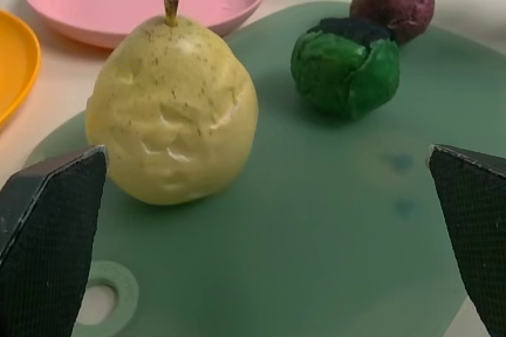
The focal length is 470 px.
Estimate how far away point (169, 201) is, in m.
0.19
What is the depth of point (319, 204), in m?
0.22
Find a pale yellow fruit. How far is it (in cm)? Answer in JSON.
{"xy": [172, 102], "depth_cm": 17.2}
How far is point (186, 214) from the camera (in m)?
0.22
